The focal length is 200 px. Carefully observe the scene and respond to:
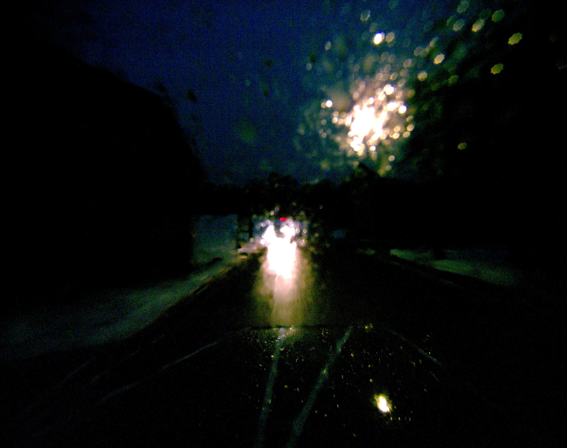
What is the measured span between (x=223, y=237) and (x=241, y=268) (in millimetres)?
11594

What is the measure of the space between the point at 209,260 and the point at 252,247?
14.4ft

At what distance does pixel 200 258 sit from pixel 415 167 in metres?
10.2

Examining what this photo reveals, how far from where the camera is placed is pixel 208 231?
69.8 feet

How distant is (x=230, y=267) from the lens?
774cm

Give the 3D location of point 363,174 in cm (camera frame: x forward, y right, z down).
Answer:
(2604, 1030, -669)

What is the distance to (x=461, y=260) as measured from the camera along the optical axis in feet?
29.5

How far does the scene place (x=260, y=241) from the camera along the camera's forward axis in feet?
58.3

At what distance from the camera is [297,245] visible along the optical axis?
13942mm

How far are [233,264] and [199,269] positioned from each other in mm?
1385

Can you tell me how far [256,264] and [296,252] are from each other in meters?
2.86

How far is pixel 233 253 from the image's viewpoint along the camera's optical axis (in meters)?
11.0

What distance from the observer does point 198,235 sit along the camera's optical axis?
57.6 feet

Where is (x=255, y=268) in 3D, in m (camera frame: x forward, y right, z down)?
(7.71, -1.14, 1.65)

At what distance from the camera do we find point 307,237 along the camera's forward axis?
21.1m

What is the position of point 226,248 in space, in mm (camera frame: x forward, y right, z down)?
(13152, -3820, 1496)

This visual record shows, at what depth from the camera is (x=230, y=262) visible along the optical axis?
8.68 meters

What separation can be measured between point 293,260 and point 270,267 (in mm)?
1259
